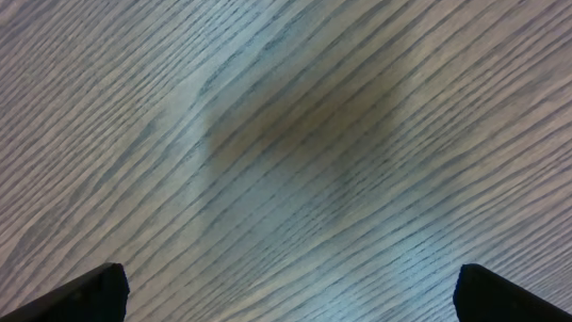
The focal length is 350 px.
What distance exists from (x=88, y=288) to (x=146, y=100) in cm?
13.9

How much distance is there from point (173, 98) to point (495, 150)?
0.191 meters

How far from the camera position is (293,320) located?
233 millimetres

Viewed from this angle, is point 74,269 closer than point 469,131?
No

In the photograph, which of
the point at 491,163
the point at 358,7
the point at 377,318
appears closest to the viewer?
the point at 358,7

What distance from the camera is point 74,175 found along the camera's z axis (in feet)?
0.685

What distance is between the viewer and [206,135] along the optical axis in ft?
0.663

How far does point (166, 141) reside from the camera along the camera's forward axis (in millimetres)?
203

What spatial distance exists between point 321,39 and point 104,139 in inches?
5.43

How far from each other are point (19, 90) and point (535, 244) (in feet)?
1.070

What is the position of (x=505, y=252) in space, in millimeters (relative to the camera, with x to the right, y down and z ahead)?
(140, 58, 220)

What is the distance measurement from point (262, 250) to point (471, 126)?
0.146 meters

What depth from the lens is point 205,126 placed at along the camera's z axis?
0.658 ft

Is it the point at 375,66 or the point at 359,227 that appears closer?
the point at 375,66

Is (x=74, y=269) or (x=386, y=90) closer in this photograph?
(x=386, y=90)

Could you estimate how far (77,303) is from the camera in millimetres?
75

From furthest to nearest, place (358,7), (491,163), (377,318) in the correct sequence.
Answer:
(377,318), (491,163), (358,7)

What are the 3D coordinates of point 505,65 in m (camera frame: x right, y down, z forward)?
(0.122, -0.053, 0.191)

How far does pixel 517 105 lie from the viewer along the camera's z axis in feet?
0.644

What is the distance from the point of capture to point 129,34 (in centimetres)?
18.8

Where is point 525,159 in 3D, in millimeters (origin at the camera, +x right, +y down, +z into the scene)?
(143, -1, 204)

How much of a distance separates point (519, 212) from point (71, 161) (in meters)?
0.275

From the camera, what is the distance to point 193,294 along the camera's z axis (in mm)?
229
